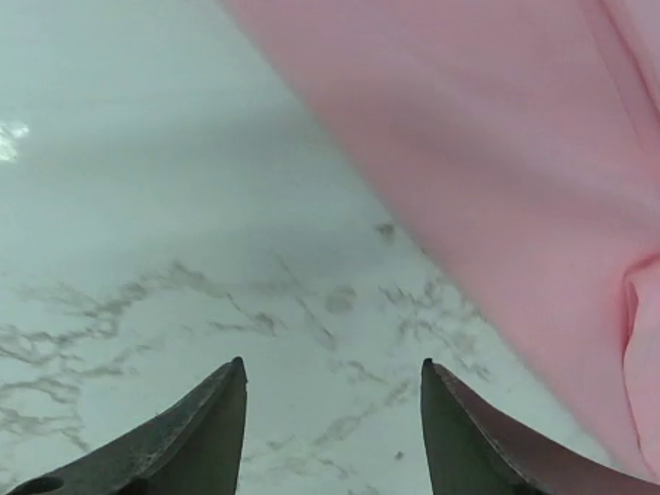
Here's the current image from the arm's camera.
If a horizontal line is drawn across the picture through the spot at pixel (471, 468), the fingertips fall above it.
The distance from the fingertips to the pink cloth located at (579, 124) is 0.150 metres.
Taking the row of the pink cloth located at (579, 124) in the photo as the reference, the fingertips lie below it.
